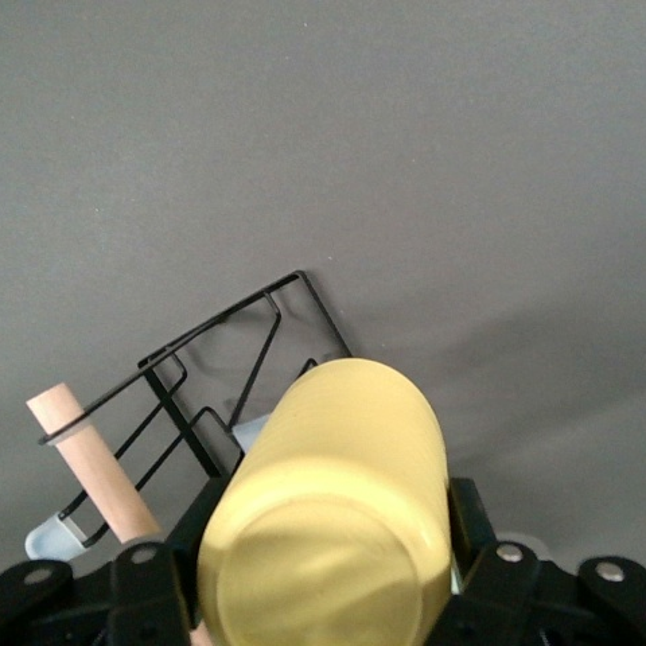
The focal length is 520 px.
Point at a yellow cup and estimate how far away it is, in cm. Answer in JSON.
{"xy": [326, 551], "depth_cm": 11.4}
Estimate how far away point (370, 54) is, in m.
0.314
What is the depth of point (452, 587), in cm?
13.5
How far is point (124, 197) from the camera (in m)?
0.341
